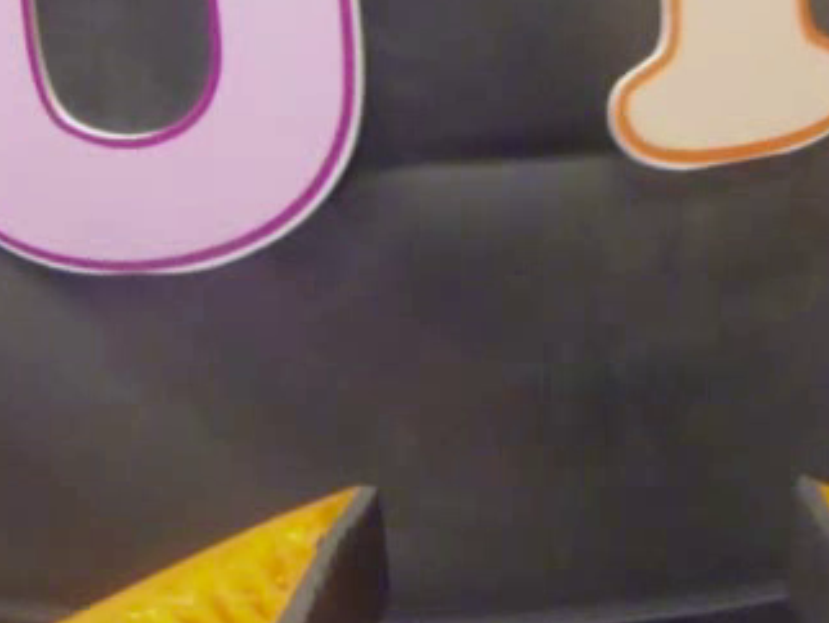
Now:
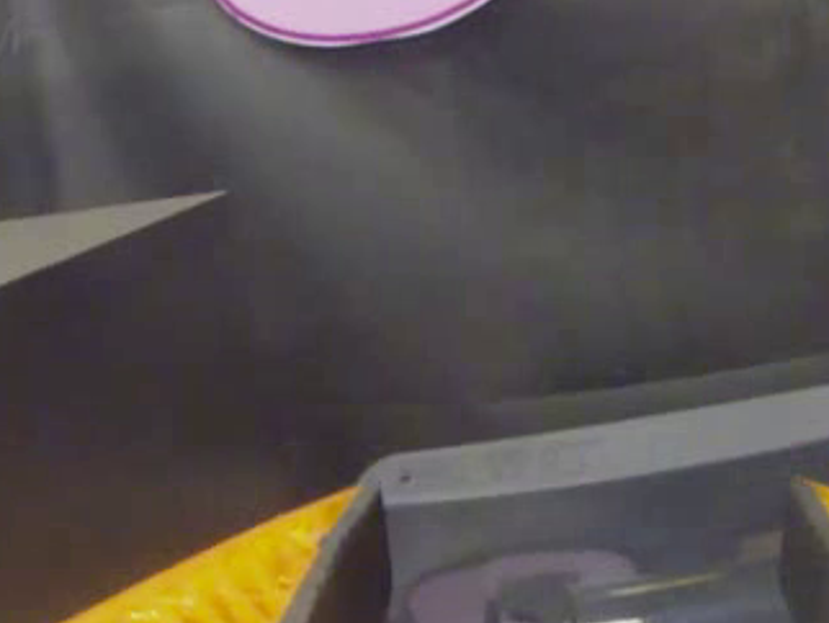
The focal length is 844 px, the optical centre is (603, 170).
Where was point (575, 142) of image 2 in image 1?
[421, 436]
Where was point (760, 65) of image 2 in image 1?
[710, 333]
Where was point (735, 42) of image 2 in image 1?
[672, 300]
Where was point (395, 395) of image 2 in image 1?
out of view
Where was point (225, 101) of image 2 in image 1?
out of view
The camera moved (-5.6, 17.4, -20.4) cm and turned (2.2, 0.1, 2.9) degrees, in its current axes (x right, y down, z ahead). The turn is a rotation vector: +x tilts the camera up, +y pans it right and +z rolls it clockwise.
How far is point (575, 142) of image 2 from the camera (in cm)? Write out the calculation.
In image 1: (421, 436)
Lens distortion: too large to triangulate
Estimated depth ≈ 55.2 cm
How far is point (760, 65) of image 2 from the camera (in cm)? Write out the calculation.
In image 1: (710, 333)
Lens distortion: too large to triangulate
Estimated depth ≈ 55.9 cm
